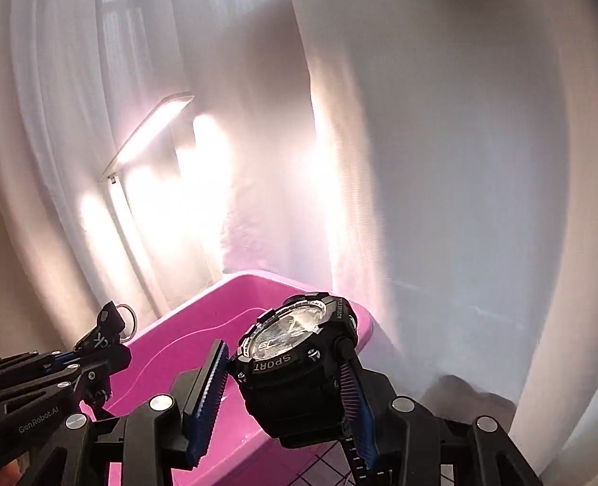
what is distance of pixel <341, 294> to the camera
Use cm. Somewhere near 36.1 cm.
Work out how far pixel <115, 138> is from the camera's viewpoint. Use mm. It's roughly 487 mm from the lens.
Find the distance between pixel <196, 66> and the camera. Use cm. Maybe 33.6 cm.
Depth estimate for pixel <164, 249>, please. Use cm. Looks like 58.9 cm.
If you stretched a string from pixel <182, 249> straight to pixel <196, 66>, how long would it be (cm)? Looks like 40.6 cm.
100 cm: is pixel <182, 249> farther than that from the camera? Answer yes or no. no
